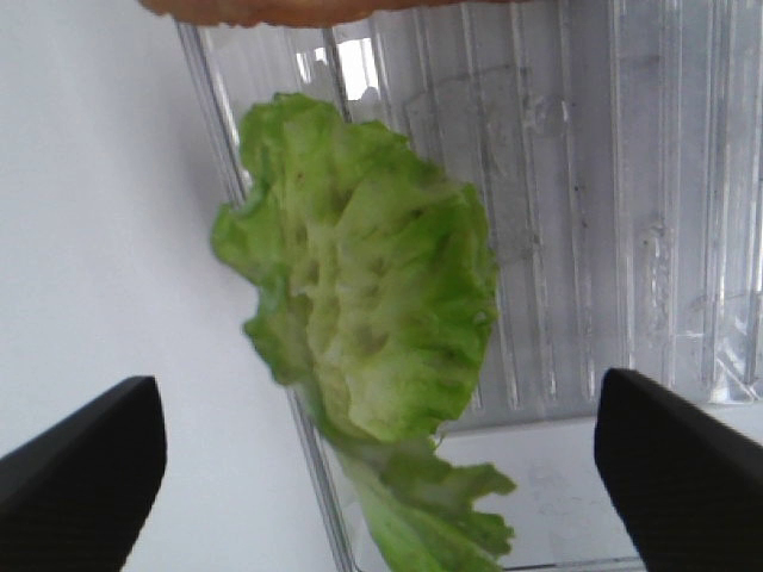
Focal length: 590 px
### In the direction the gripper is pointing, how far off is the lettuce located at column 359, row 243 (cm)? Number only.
2.9

